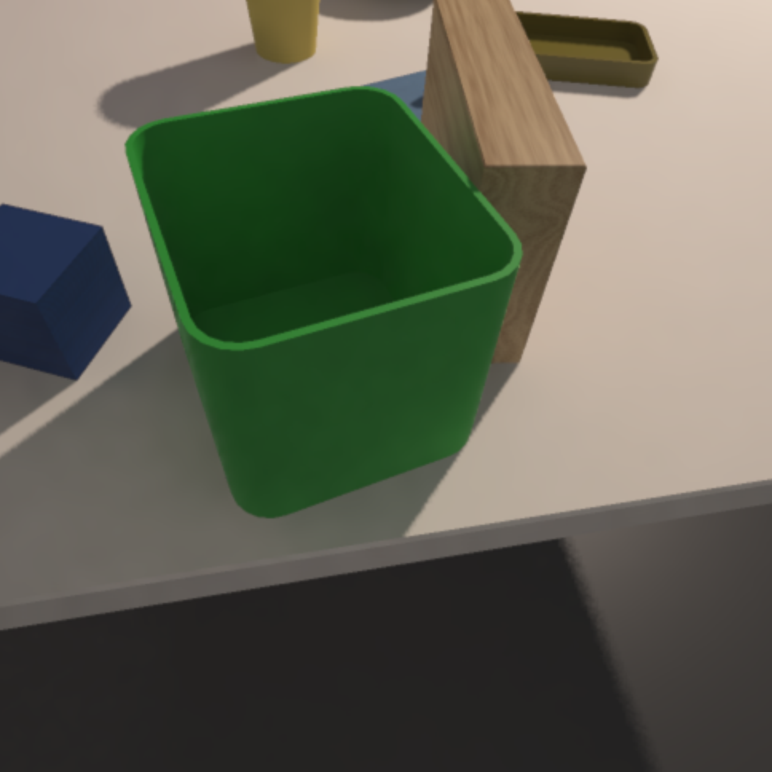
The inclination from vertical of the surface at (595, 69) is 0°.
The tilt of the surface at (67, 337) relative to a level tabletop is 90°.
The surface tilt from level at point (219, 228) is 90°.
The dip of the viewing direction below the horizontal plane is 52°.
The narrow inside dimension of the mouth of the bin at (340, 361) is 12 cm.
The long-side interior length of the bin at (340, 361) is 14 cm.
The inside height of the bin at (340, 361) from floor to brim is 12 cm.
